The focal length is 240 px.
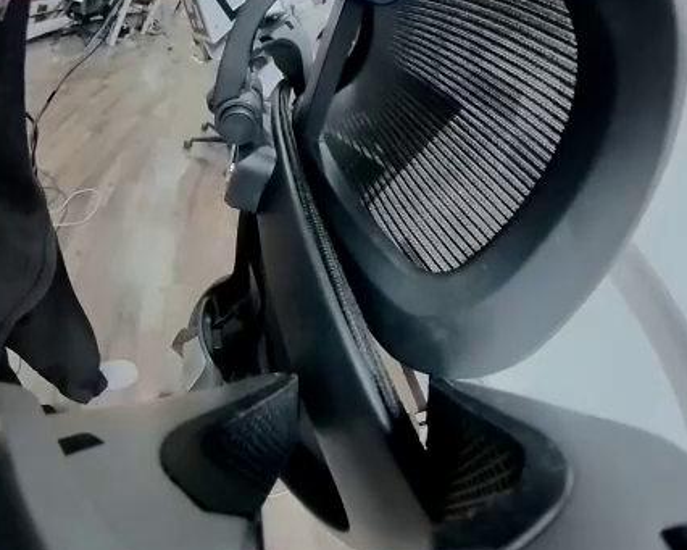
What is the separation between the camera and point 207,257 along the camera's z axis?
1205 mm

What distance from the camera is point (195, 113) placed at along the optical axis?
1.784 meters

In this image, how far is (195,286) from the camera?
1082 mm

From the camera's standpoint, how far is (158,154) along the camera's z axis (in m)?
1.319

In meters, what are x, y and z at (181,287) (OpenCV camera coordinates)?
(-0.748, 0.067, 1.032)

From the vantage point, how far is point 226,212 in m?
1.457

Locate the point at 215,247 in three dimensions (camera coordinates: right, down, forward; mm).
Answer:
(-709, -144, 1272)

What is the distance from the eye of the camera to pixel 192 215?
127.8 centimetres

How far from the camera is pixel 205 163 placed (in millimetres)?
1560

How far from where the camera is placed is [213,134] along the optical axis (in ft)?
5.817

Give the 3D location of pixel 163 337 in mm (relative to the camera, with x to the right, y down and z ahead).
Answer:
(-727, 259, 870)

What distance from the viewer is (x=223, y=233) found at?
135.9 cm
